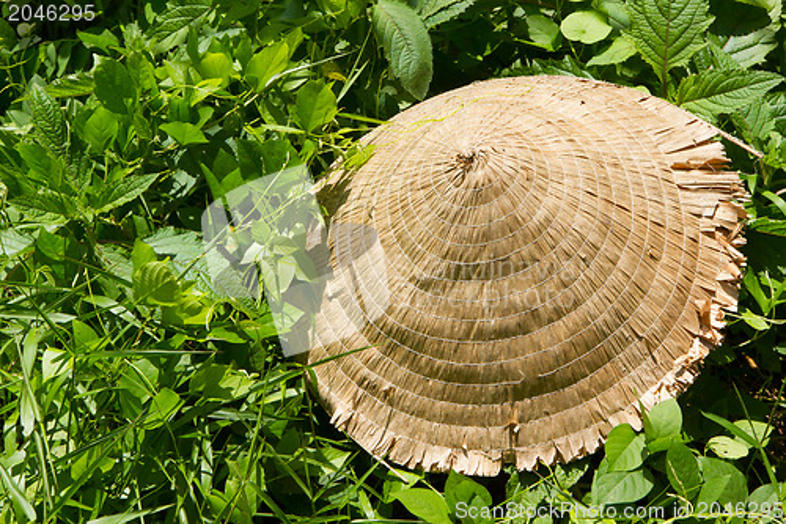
Prompt: ok so the conical straw hat and the green leaf seen at [723, 90], which one is further away from the camera in this shot
Return JSON.
Response: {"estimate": "green leaf"}

Prompt: How far is the point at [186, 98] from where the picture was taken? Report lengths in millimetres. Return JSON.
Response: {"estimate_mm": 974}

Prompt: camera to the point at [617, 16] distance pls
Report lengths in millimetres. Return JSON.
Response: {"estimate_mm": 1043}

Prompt: What is the depth value of the point at [63, 431]? Report lengths in millimetres. Return JSON.
Response: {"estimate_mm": 922}

Prompt: What is the depth value of the point at [555, 188]? Report lengths in millimetres. Return JSON.
Response: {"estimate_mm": 845}

Prompt: Please estimate how far the conical straw hat seen at [522, 273] lies from the green leaf seen at [723, 90]. Report lengths in millimetres. Return JSON.
Response: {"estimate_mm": 296}

